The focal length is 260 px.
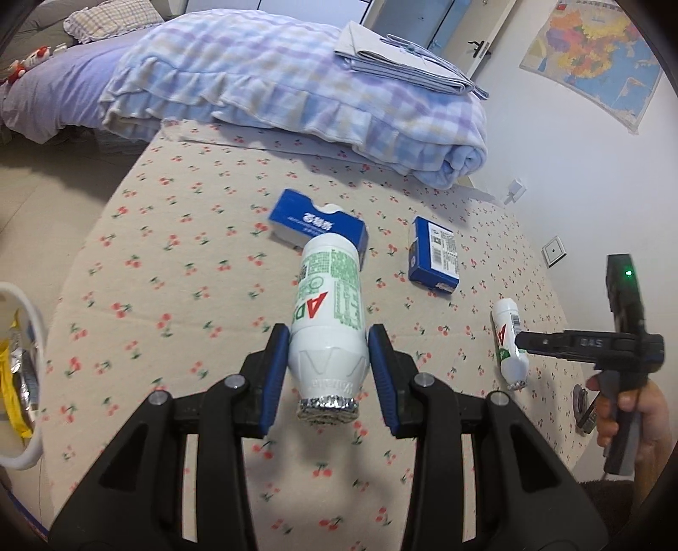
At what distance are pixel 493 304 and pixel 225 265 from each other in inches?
13.24

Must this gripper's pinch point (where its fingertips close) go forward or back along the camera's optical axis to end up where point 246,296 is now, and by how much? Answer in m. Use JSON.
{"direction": "forward", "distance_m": 0.070}

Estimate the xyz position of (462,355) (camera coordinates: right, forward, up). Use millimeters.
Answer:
(143, 240, -94)

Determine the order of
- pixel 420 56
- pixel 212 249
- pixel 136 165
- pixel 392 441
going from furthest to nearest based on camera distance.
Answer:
pixel 420 56 → pixel 136 165 → pixel 212 249 → pixel 392 441

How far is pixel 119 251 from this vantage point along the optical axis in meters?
0.17

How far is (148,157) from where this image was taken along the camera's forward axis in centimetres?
24.8

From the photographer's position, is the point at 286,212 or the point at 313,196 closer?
the point at 286,212

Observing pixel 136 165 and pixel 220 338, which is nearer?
pixel 220 338

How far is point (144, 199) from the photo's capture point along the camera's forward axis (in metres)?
0.21

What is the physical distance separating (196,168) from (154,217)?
89mm

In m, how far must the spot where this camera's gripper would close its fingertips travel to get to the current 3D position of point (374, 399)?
0.10

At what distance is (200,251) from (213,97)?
24.1 cm

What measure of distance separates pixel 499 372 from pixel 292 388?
0.24 meters

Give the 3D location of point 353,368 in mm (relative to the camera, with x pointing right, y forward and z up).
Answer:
(10, 98, -40)

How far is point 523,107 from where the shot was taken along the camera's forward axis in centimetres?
92.5

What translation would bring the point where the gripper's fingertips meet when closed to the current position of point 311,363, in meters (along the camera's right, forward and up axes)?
(-0.007, -0.033, -0.003)

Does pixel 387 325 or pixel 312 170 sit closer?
pixel 387 325

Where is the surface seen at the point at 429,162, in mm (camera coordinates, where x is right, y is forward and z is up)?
(151, 351, 157)

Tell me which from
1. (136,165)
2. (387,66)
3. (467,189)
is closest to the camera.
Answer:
(136,165)

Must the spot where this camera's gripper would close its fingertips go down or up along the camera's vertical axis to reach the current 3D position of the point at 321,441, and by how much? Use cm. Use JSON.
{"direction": "down", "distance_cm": 8.8}

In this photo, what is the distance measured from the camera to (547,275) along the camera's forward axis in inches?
17.74

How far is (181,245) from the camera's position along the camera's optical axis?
204 mm

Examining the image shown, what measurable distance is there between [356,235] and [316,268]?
131 mm

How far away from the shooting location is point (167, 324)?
0.16 metres

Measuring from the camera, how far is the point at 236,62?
0.27 meters

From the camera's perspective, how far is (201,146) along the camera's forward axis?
290mm

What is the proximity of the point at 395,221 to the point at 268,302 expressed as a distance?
0.21 meters
